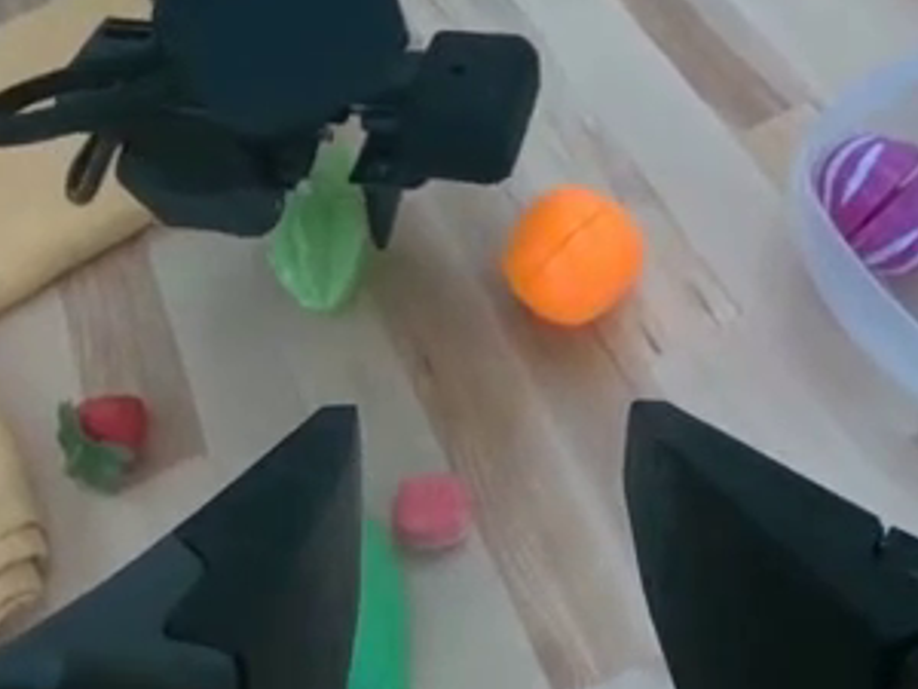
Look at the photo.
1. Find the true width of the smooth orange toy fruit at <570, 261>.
5.1 centimeters.
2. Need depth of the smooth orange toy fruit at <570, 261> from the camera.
37.4 centimeters.
